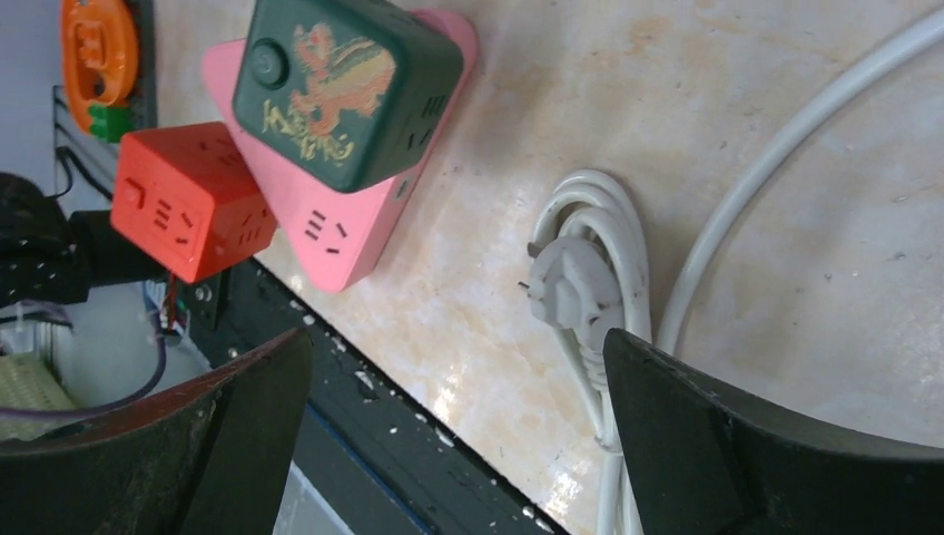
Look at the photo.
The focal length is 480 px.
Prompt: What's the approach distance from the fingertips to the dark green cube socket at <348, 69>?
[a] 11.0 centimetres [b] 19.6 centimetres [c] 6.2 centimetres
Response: [c]

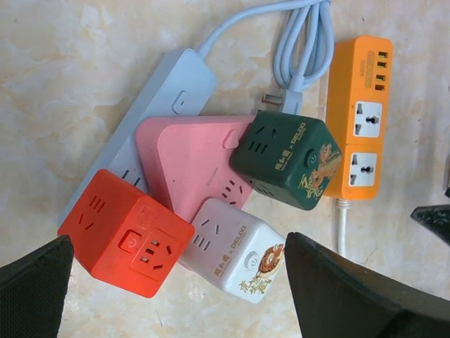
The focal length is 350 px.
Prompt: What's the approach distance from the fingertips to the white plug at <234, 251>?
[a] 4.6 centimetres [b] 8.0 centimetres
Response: [a]

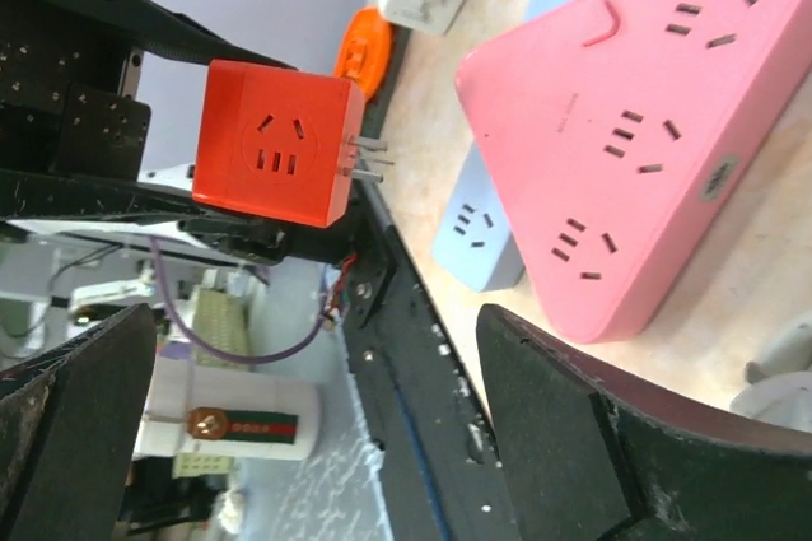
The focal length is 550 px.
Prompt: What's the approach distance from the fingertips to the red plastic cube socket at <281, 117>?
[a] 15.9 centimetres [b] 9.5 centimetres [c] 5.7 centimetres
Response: [b]

